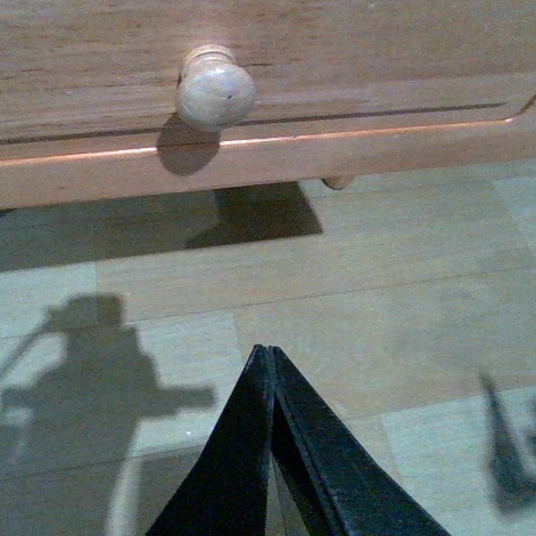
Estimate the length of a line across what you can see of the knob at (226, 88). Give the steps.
Actual size ~ 2.5 cm
Edge pixels: (178, 88), (255, 88)
Size in pixels = 255 - 178 = 77 px
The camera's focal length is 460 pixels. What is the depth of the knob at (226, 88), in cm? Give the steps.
Distance = focal length * actual size / size in pixels = 460 * 2.5 / 77 = 14.9 cm
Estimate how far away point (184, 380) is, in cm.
45.2
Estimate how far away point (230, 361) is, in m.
0.466
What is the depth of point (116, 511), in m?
0.395
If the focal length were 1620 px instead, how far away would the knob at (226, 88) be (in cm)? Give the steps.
Distance = focal length * actual size / size in pixels = 1620 * 2.5 / 77 = 52.6 cm
